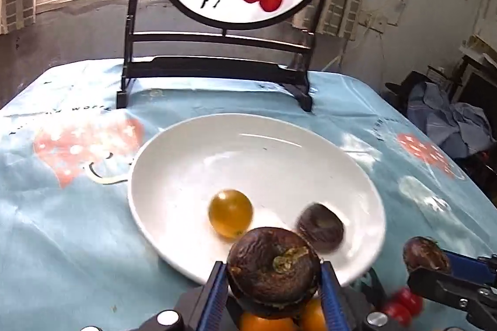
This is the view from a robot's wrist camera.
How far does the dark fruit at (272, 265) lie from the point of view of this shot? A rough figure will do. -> 11 cm.
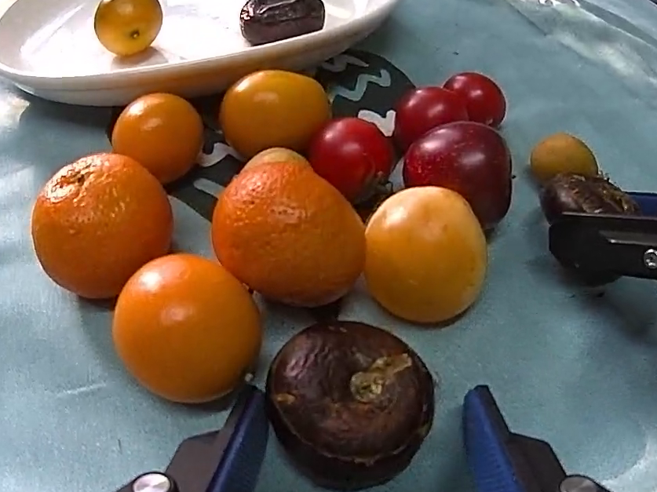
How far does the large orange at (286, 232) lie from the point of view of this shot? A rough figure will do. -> 12 cm.
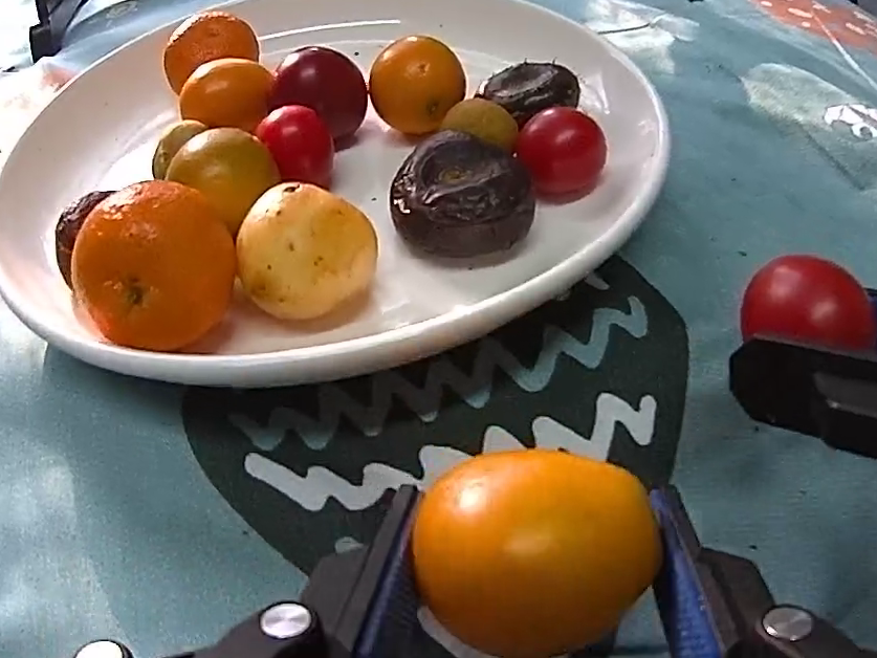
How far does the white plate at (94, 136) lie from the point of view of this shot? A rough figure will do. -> 22 cm.
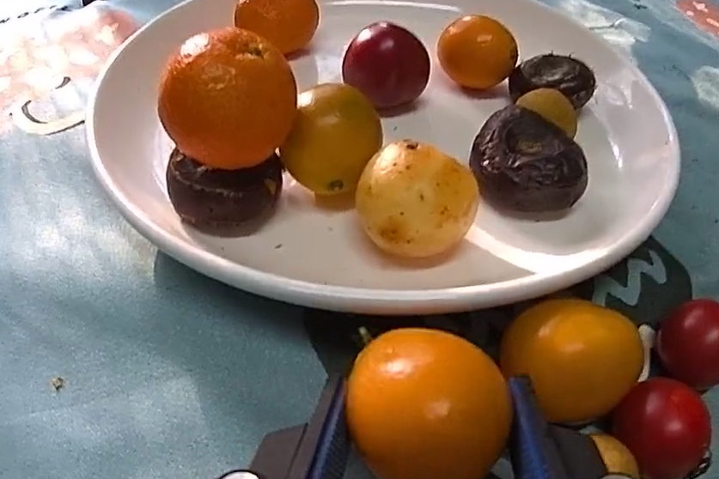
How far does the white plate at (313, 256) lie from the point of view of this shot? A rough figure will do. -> 17 cm.
